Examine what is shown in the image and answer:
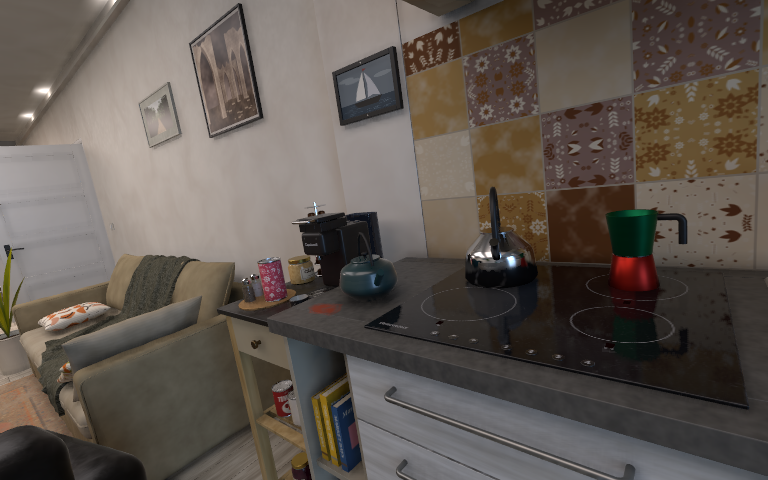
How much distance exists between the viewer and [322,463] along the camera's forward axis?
1.02m

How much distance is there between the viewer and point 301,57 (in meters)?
1.61

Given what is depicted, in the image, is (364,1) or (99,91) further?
(99,91)

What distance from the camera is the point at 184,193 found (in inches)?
105.23

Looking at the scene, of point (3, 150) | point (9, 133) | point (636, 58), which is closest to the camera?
point (636, 58)

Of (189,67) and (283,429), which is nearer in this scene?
(283,429)

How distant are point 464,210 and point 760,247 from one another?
69.3 centimetres

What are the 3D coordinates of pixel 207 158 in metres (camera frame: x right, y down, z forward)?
(-1.125, -0.519, 2.343)

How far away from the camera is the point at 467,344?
0.64 metres

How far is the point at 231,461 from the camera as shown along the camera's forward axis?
173.8 centimetres

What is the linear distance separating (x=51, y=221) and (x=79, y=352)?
3403 millimetres

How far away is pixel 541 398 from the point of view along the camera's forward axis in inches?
20.11

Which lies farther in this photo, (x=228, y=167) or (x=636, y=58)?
(x=228, y=167)

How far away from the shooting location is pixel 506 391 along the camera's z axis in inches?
21.41

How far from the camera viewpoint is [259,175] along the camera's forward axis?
2019 millimetres

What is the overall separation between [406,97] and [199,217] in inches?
77.34

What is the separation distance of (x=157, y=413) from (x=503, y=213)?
66.62 inches

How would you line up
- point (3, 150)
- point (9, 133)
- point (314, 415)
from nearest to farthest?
point (314, 415) < point (3, 150) < point (9, 133)

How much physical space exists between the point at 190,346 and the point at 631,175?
1.86 m

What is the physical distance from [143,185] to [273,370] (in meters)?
2.16

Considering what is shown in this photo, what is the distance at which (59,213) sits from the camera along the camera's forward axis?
13.003 ft

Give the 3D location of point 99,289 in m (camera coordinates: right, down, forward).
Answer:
(-2.566, 0.446, 3.316)

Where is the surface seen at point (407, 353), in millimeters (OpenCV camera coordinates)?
(42, 202, 656)
